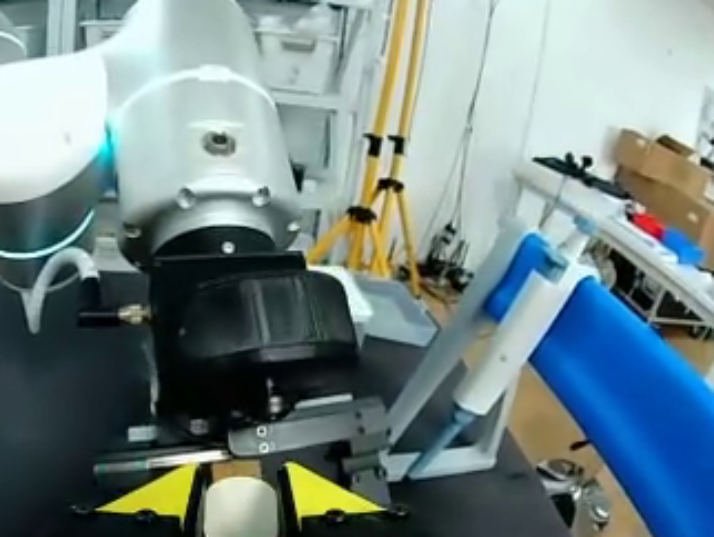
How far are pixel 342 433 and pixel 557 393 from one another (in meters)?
0.15

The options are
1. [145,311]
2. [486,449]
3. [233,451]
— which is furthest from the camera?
[486,449]

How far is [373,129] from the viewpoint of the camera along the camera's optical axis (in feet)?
6.21

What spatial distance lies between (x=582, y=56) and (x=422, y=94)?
123.3 centimetres

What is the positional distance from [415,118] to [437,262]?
855mm

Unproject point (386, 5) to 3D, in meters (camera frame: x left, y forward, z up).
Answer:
(-0.170, 1.633, 1.020)

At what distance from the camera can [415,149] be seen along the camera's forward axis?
2523mm

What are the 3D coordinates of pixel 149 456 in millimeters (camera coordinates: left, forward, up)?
(82, 166, -77)

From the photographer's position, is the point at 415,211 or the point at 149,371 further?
the point at 415,211

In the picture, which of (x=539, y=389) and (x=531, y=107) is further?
(x=531, y=107)

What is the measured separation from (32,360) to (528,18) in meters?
2.88

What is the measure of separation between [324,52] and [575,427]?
1799mm

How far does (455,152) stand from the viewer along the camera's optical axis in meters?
2.60

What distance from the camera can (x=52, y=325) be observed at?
0.51m

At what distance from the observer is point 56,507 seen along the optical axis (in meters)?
0.30

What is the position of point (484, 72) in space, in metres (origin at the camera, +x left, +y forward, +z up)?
(-0.773, 2.445, 1.101)

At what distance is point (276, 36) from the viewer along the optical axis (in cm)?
151.1

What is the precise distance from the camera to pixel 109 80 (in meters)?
0.23

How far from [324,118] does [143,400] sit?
2.01 metres

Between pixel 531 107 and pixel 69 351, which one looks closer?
pixel 69 351

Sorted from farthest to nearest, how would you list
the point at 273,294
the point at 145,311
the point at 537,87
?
the point at 537,87, the point at 145,311, the point at 273,294

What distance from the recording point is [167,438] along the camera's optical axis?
0.17 metres

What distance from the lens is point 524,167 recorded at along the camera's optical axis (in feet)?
7.69
